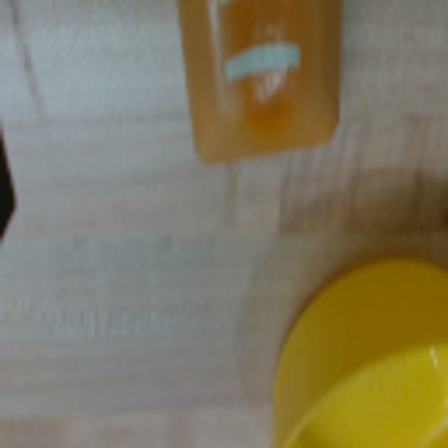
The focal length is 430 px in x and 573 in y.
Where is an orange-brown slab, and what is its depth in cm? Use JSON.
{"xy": [257, 75], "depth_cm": 11.3}
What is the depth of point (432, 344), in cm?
13.7
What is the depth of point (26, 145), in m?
0.15
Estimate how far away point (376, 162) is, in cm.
15.3
